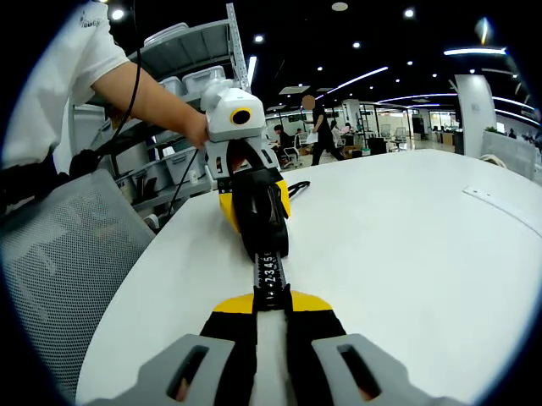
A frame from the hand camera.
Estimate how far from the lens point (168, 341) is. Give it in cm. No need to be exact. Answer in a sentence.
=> The z-distance from the camera to point (168, 341) is 9 cm.
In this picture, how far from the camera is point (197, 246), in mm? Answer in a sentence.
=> From the lens, point (197, 246) is about 228 mm away.
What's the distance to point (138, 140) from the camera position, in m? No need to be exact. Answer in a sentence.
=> In this image, the depth of point (138, 140) is roughly 1.17 m.
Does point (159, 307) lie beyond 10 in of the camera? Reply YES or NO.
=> NO
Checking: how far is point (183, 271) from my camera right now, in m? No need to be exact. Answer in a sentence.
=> Seen from the camera, point (183, 271) lies at a depth of 0.18 m.
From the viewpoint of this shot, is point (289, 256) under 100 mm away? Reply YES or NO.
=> NO
